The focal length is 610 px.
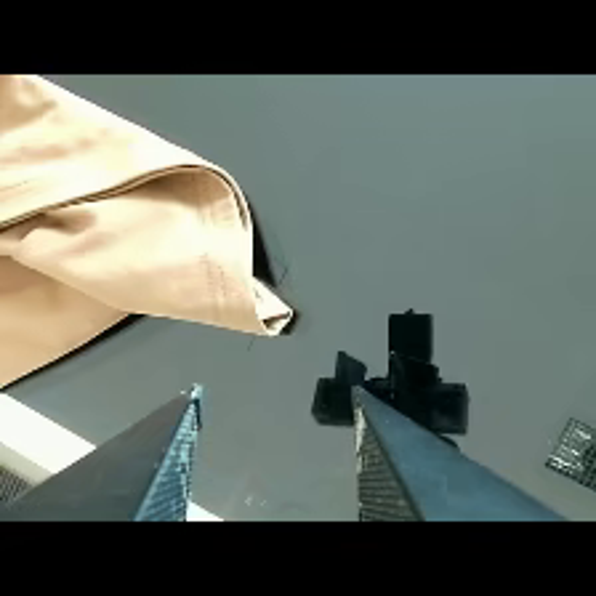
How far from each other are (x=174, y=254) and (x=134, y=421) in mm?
99

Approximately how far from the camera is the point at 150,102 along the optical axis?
1.124ft

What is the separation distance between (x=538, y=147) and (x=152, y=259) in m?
0.201

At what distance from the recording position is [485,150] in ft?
1.007

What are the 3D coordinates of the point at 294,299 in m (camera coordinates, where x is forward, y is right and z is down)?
(0.325, 0.019, -0.017)

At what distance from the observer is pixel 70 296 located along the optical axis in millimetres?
351

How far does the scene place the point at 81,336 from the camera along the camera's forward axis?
348 millimetres

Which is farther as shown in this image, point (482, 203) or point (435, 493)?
point (482, 203)

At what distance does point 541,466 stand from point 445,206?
0.450 feet

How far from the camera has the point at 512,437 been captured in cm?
30.1

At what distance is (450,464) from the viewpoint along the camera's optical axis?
119mm

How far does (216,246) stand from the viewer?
0.316m

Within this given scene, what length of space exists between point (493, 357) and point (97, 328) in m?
0.213

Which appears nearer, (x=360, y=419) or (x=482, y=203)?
(x=360, y=419)

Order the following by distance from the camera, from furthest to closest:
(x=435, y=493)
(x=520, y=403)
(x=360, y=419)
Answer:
(x=520, y=403) → (x=360, y=419) → (x=435, y=493)

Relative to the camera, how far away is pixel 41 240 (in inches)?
13.01

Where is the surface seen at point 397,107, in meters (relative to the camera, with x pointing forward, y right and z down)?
(0.315, 0.072, -0.115)

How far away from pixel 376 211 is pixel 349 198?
0.051ft

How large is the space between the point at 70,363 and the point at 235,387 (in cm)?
10.0

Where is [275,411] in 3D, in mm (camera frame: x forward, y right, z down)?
(325, 9, 43)

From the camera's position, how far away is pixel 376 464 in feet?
0.455

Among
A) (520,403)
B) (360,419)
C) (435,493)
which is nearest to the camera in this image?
(435,493)
